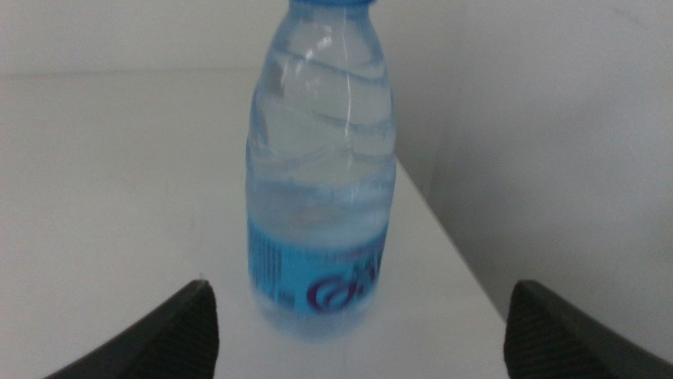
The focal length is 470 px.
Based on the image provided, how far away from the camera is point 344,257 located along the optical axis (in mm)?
181

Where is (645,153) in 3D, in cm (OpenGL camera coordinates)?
(20.0, 2.3, -30.9)

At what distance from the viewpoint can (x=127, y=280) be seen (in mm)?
242

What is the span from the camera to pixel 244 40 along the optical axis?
0.457m

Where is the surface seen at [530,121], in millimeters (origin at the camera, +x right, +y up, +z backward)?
(169, 58, -415)

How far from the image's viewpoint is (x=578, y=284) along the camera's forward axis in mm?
376

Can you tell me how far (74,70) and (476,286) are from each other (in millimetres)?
394

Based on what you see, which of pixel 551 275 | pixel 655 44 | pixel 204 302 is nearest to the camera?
pixel 204 302

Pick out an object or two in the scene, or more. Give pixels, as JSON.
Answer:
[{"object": "clear blue-labelled water bottle", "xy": [320, 180]}]

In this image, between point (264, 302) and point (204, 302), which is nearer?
point (204, 302)

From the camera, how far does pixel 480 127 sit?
495 millimetres

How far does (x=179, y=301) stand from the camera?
10.1 centimetres

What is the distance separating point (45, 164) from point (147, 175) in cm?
6.8

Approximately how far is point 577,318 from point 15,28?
1.547 feet

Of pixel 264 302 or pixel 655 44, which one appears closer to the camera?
pixel 264 302

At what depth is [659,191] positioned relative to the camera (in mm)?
302

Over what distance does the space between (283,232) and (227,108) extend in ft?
0.841

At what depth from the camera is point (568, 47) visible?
0.366 m
